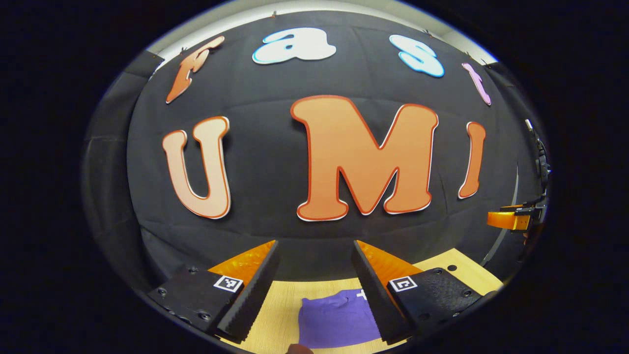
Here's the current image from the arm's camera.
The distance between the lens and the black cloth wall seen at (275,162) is 31.9 cm.
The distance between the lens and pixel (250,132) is 29.4 cm.
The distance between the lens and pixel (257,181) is 32.7 cm.
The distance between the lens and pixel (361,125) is 28.9 cm.
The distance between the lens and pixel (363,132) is 29.4 cm.
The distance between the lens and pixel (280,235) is 37.2 cm.
